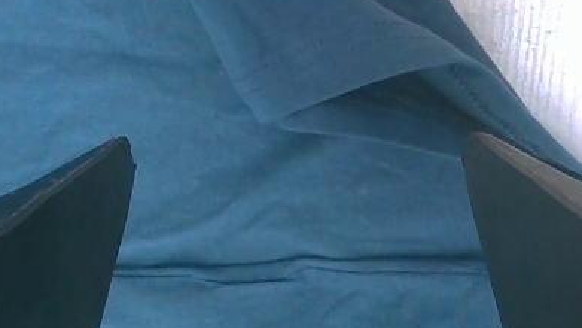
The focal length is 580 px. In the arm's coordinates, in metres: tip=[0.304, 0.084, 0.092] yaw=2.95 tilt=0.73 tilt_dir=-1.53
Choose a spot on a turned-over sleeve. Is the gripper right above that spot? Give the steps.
Turned-over sleeve: pixel (316, 17)
Going straight down, the gripper lands at: (326, 111)
Offset right in the picture ≈ -0.004 m
Offset up in the picture ≈ 0.031 m
Picture right, in the arm's axes = (cos(yaw), sin(yaw)) = (cos(2.95), sin(2.95)) = (-0.982, 0.190)
Picture up, in the arm's axes = (-sin(yaw), cos(yaw)) = (-0.190, -0.982)
Move = offset right × picture right + offset up × picture up = -0.004 × (-0.982, 0.190) + 0.031 × (-0.190, -0.982) = (-0.002, -0.031) m
Target = tip + move = (0.304, 0.084) + (-0.002, -0.031) = (0.302, 0.053) m
Distance to move = √((-0.002)² + (-0.031)²) = 0.031 m
Lined up (within 0.02 m)? 0.031 ≥ 0.02, so no
